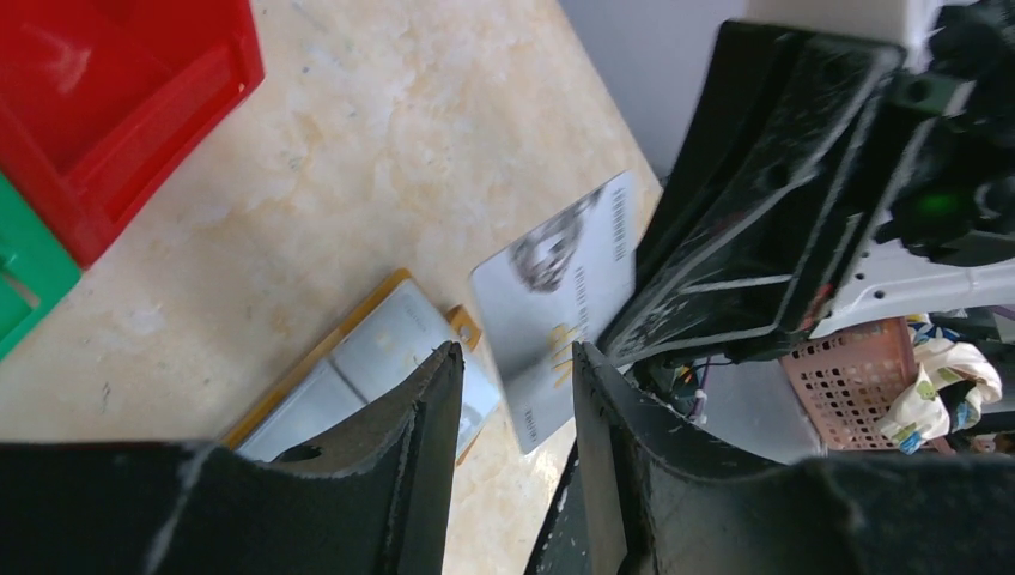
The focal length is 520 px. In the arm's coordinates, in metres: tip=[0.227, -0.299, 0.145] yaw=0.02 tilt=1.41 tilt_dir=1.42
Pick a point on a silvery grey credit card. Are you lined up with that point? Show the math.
Silvery grey credit card: at (557, 301)
Going straight down, the gripper lands at: (515, 354)
Gap right in the image ≈ 0.000 m
Gap up in the image ≈ 0.012 m
Image right, in the arm's axes = (cos(yaw), sin(yaw)) = (cos(0.02), sin(0.02)) = (1.000, 0.020)
Image up, in the arm's axes = (-sin(yaw), cos(yaw)) = (-0.020, 1.000)
Move = gap right × image right + gap up × image up = 0.000 × (1.000, 0.020) + 0.012 × (-0.020, 1.000) = (0.000, 0.012) m
Goal = tip + move = (0.227, -0.299) + (0.000, 0.012) = (0.227, -0.287) m
Length of the move = √(0.000² + 0.012²) = 0.012 m
Lined up (within 0.02 m)? 0.012 < 0.02, so yes
